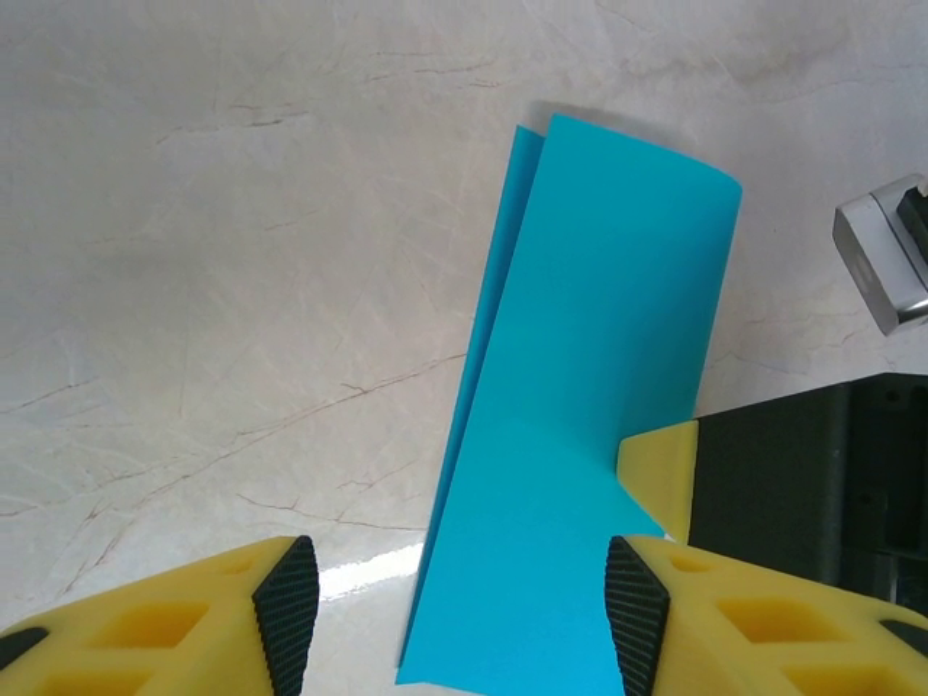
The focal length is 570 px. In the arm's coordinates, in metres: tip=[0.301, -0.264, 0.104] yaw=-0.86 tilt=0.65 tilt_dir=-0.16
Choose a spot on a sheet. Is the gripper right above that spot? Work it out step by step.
Sheet: pixel (587, 437)
Where the gripper would land: (312, 458)
Gap right in the image ≈ 0.099 m
Gap up in the image ≈ -0.003 m
Image right, in the arm's axes = (cos(yaw), sin(yaw)) = (cos(-0.86), sin(-0.86)) = (0.652, -0.758)
Image up, in the arm's axes = (-sin(yaw), cos(yaw)) = (0.758, 0.652)
Move = gap right × image right + gap up × image up = 0.099 × (0.652, -0.758) + (-0.003) × (0.758, 0.652) = (0.062, -0.077) m
New position = tip + move = (0.301, -0.264) + (0.062, -0.077) = (0.363, -0.341) m
Length of the move = √(0.062² + (-0.077)²) = 0.099 m
Lined up (within 0.02 m)? 0.099 ≥ 0.02, so no
